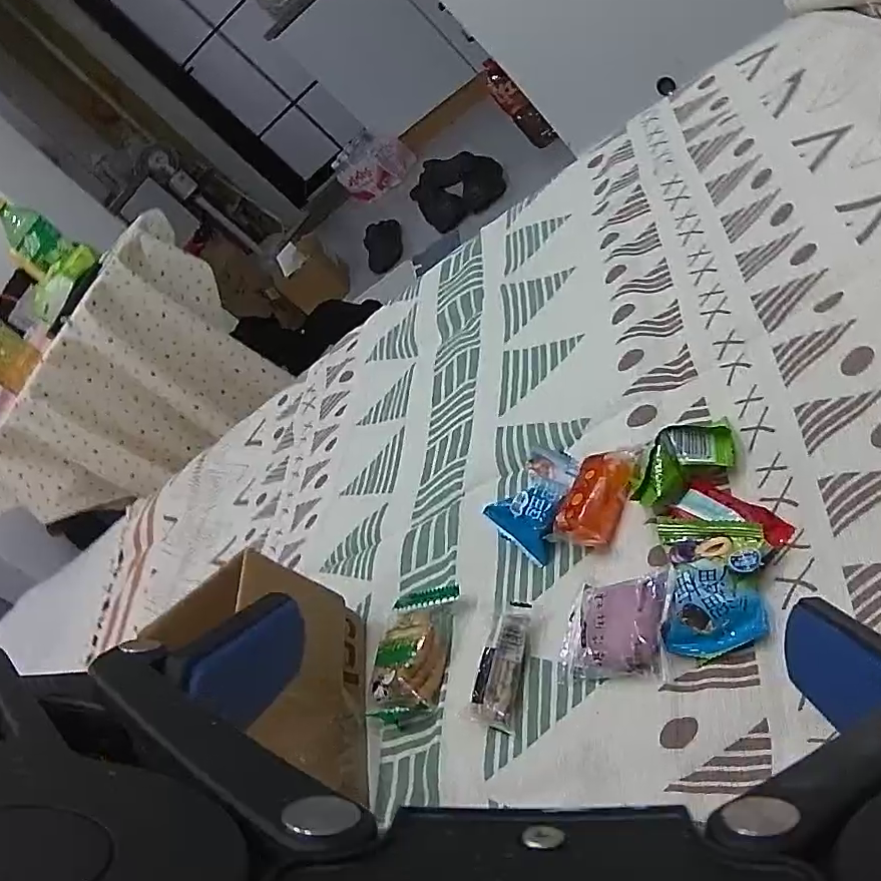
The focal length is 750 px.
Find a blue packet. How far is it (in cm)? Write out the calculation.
Location: (524, 518)
Endpoints: (511, 540), (575, 462)
Size in the image = √((575 - 511)² + (540 - 462)²) = 101 px
Actual size ≈ 5.5 cm
Distance = focal length · actual size / size in the image = 750 · 5.5 / 101 = 40.8 cm
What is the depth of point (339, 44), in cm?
246.5
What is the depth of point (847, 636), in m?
0.102
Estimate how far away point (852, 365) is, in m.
0.333
